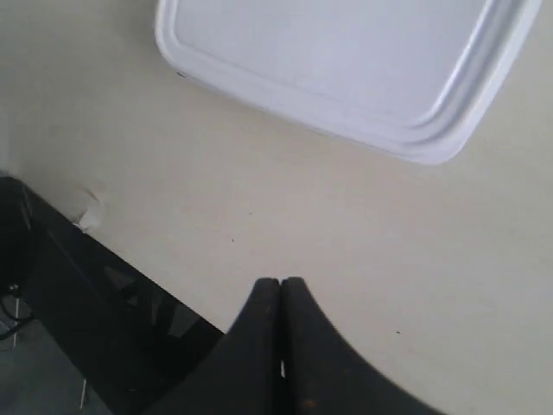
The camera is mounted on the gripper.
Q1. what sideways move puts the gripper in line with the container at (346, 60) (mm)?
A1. It's 33 millimeters to the right.

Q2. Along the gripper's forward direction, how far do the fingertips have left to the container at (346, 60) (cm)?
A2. 10.9 centimeters ahead.

